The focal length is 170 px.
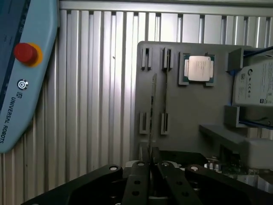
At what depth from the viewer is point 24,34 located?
10.33 inches

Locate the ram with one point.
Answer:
[152,111]

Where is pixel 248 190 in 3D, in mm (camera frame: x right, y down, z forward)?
(54, 42, 80)

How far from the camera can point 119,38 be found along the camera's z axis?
0.30 meters

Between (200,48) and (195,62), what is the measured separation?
0.03 meters

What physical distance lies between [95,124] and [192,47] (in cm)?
22.3

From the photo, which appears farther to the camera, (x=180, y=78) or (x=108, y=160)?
(x=108, y=160)

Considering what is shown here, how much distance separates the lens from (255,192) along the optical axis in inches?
3.08

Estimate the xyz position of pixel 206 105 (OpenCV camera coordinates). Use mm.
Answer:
(126, 1, 300)

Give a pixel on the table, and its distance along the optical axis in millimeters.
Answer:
[98, 107], 308 millimeters

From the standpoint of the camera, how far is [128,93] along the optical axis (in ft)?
1.01

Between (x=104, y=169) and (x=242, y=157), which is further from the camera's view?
(x=242, y=157)

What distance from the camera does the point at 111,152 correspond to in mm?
313

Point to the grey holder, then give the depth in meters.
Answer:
(192,116), 0.301 meters

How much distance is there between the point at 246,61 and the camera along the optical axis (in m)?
0.26

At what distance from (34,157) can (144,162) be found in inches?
11.08

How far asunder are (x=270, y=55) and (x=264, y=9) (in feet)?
0.48

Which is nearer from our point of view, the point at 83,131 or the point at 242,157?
the point at 242,157

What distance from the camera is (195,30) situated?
300 mm

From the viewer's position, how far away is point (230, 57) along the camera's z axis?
11.38 inches
